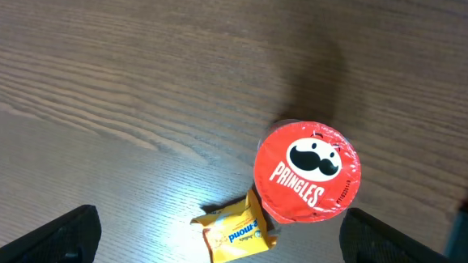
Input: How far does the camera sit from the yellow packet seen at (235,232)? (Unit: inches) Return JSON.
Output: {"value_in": 10.3}
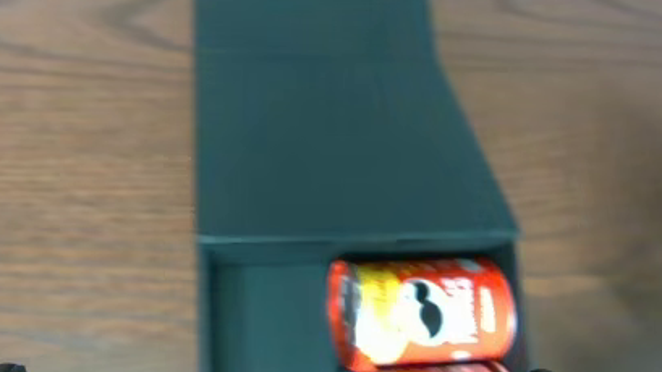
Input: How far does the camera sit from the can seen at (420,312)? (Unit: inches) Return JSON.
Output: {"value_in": 12.5}
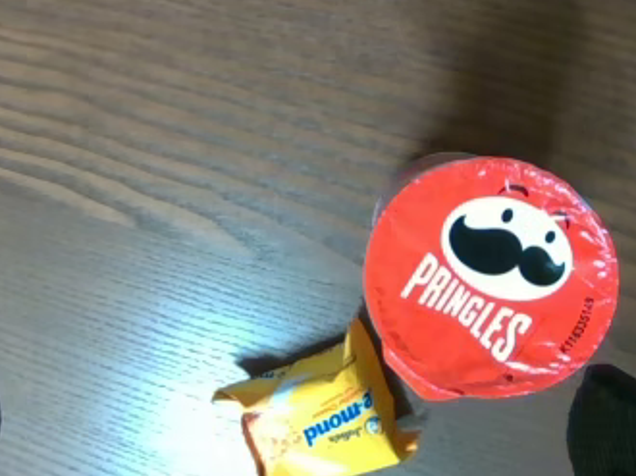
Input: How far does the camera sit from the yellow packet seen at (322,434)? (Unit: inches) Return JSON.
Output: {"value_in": 10.3}
